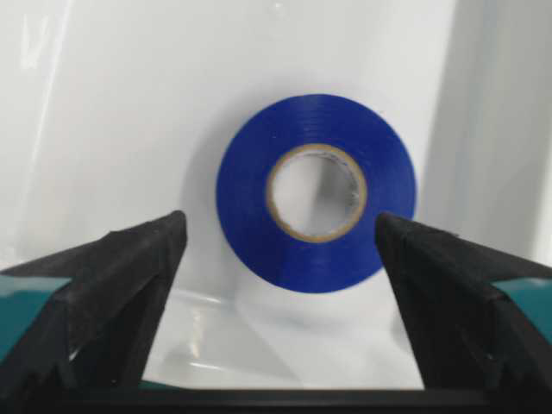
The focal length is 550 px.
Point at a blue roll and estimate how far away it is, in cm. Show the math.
Position in the image: (296, 265)
Edges: (260, 277), (366, 107)
Apparent size = sqrt((366 - 260)^2 + (277 - 107)^2) = 200 px
Physical size ≈ 7.5 cm
Depth = focal length * physical size / apparent size = 550 * 7.5 / 200 = 20.6 cm
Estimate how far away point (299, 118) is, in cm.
20.7
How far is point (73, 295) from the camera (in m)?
0.097
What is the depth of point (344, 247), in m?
0.207
